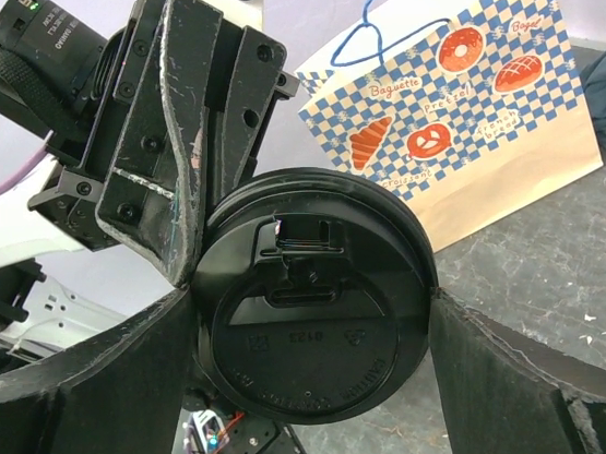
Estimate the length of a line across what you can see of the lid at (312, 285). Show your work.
True span: about 8.5 cm
Edges: (295, 424), (327, 170)
Span in the image = sqrt((327 - 295)^2 + (424 - 170)^2) = 256 px
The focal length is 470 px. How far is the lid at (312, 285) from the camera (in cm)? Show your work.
Depth = focal length * true span / span in the image = 470 * 8.5 / 256 = 15.6 cm
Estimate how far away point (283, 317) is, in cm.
14.6
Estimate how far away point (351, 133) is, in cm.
53.4
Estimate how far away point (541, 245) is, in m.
0.580
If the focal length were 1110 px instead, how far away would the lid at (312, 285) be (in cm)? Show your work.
Depth = focal length * true span / span in the image = 1110 * 8.5 / 256 = 36.9 cm
